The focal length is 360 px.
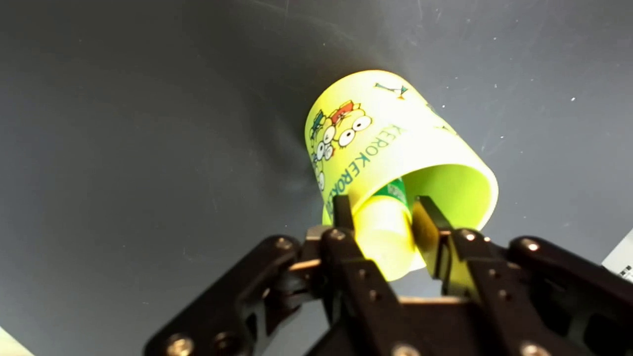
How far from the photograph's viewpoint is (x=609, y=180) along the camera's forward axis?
1.234ft

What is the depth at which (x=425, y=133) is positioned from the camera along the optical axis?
170 millimetres

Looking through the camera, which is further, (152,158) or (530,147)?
(530,147)

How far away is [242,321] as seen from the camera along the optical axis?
0.09 m

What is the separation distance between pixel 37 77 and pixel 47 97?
0.038 ft

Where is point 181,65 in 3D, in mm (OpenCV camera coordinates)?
(-77, -65, 204)

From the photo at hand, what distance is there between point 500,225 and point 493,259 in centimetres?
31.3

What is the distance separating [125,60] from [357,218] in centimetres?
15.1

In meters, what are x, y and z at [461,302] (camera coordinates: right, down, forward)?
(0.038, 0.033, 0.097)

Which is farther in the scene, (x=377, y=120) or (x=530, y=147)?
(x=530, y=147)

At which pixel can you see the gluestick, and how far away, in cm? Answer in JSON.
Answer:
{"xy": [384, 222], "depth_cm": 15.9}

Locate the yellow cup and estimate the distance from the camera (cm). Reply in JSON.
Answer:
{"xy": [381, 118], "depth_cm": 18.3}

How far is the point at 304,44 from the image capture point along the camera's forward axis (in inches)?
8.32

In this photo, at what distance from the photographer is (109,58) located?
0.636 ft

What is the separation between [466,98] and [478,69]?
0.02m

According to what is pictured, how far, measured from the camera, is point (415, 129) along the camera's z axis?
17.2 cm

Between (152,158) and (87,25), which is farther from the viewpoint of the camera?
(152,158)

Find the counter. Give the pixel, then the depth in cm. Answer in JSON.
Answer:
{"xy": [148, 173], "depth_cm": 24.7}

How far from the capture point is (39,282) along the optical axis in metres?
0.29

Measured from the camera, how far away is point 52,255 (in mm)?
277
